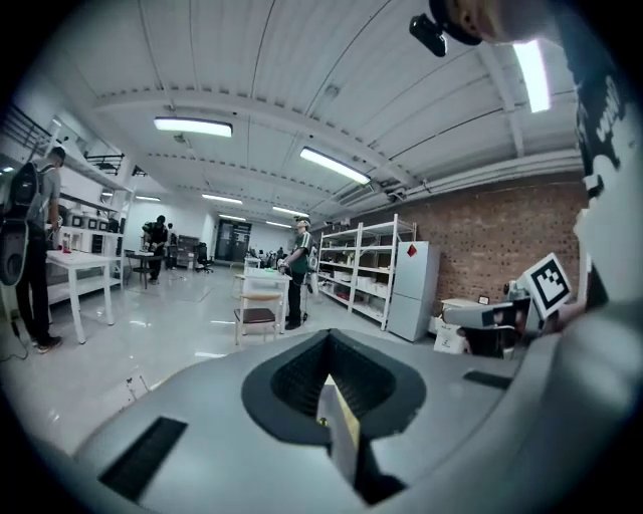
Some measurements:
Of the surface at x=251, y=309 and the surface at x=445, y=283, the more remote from the camera is the surface at x=445, y=283.
In terms of distance to the camera, between the surface at x=252, y=219 and the surface at x=299, y=315 the larger belongs to the surface at x=252, y=219.
In the depth comparison of the surface at x=335, y=259 and the surface at x=299, y=175, the closer one is the surface at x=299, y=175.
Between the surface at x=299, y=175 and the surface at x=299, y=315, the distance is 304 cm.
The distance from the surface at x=335, y=259 to the surface at x=252, y=219 is 315 cm.
Relative to the camera, the surface at x=211, y=208 sits at a depth of 474 cm.
